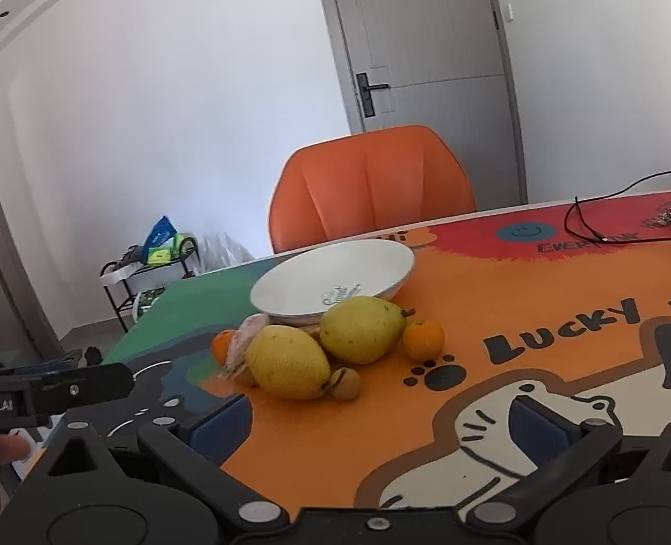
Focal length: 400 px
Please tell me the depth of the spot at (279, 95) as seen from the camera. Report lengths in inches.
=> 74.9 in
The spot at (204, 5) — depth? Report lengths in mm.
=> 1709 mm
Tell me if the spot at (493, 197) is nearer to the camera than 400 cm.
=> yes
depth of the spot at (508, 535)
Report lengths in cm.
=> 4.6 cm
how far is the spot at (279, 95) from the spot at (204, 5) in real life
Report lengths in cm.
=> 70.5 cm
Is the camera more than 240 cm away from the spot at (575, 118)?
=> no
